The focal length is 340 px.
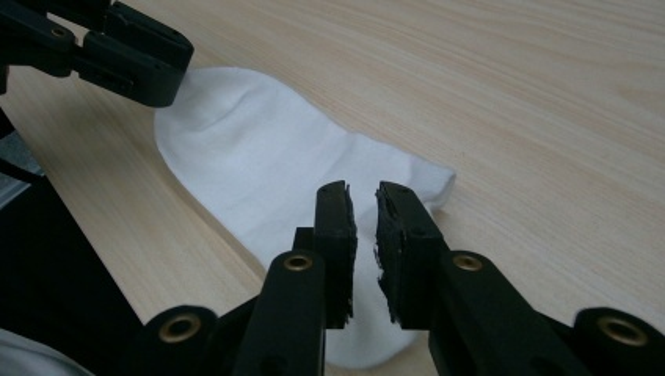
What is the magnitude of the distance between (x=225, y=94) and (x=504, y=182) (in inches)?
6.22

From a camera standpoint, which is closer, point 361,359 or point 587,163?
point 361,359

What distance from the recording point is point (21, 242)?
0.894 ft

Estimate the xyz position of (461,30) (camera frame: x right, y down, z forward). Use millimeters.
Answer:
(83, -100, 216)

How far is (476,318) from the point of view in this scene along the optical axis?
0.052 m

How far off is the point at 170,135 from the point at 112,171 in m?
0.045

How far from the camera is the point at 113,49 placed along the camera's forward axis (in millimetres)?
148

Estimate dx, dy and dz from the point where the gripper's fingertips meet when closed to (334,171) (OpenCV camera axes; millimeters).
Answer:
(-7, -15, 61)

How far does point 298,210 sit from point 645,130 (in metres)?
0.171

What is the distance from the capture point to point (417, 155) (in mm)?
175

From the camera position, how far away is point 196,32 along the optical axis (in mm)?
262

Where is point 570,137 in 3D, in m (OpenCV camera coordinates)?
(0.118, -0.025, 0.167)

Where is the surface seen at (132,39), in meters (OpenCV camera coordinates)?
(-0.102, -0.076, 0.173)

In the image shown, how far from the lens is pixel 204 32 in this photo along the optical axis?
10.25 inches

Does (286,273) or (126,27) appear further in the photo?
(126,27)

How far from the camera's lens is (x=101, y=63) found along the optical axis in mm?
148

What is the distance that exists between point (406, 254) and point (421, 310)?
13 mm

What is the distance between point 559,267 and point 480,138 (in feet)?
0.230

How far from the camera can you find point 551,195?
154 millimetres

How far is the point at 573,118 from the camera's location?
0.172 meters

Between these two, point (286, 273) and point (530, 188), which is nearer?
point (286, 273)

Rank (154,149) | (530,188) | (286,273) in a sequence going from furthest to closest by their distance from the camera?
(154,149)
(530,188)
(286,273)

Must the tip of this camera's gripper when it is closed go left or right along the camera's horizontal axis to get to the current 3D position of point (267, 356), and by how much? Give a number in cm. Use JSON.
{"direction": "left", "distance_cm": 1.8}

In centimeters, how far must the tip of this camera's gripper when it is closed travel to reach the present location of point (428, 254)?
4.5

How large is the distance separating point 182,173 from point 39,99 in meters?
0.159

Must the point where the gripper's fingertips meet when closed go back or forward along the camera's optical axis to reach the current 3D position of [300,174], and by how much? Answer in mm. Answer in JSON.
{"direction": "forward", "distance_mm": 66}

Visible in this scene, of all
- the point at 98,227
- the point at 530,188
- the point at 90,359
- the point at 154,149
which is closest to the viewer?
the point at 530,188
